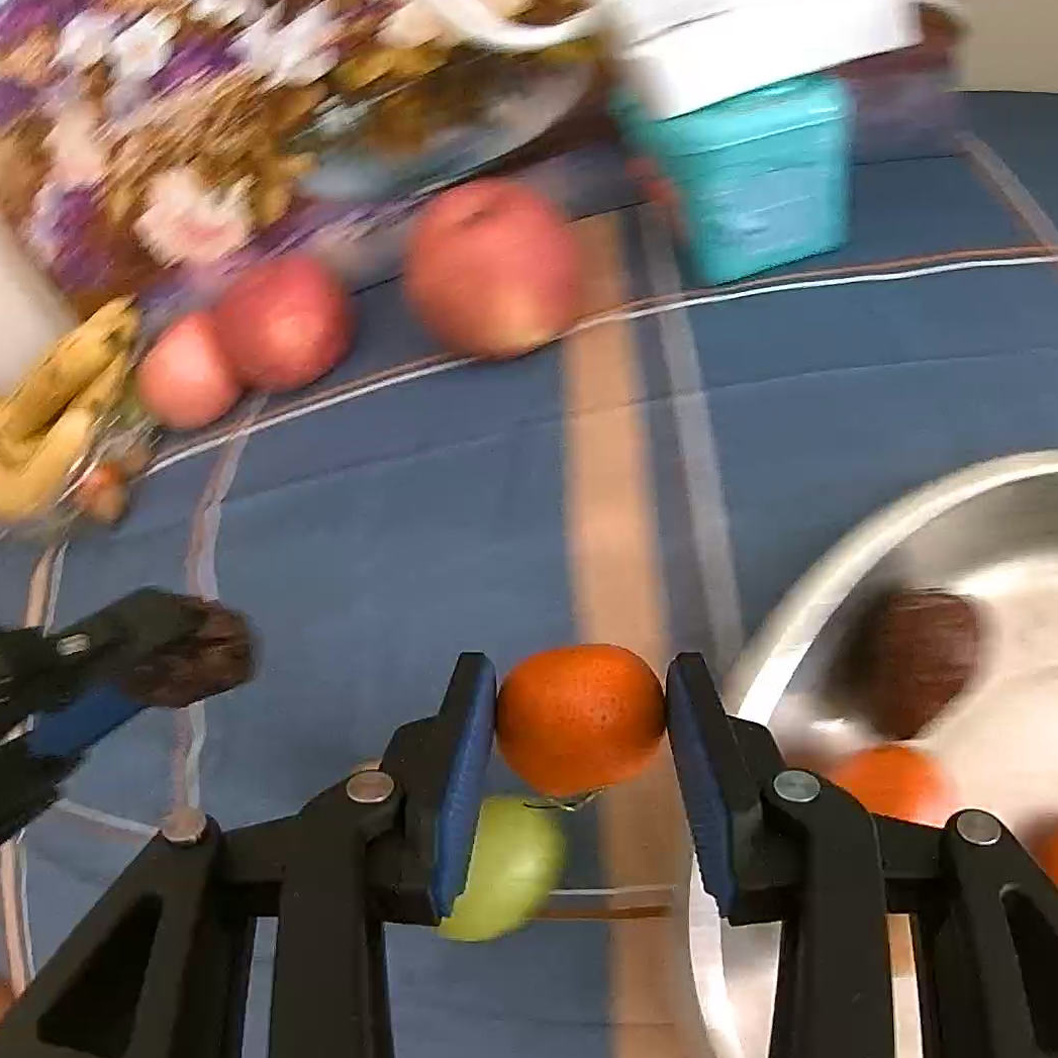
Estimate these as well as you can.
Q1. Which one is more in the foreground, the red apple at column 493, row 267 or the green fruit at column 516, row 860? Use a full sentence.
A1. The nearer to the camera, of the red apple at column 493, row 267 and the green fruit at column 516, row 860, is the green fruit.

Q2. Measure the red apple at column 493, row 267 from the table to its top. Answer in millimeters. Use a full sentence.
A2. In this pose, the height of the red apple at column 493, row 267 is 57 mm.

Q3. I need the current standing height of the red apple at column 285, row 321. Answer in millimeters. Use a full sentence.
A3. The red apple at column 285, row 321 rises 50 mm from the table.

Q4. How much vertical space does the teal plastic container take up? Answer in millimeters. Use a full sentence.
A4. The teal plastic container rises 72 mm from the table.

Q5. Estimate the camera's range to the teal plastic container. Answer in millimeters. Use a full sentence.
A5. From the viewpoint of this photo, the teal plastic container is 205 mm away.

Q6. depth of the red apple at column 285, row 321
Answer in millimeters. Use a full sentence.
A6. The red apple at column 285, row 321 appears at a camera distance of 274 mm.

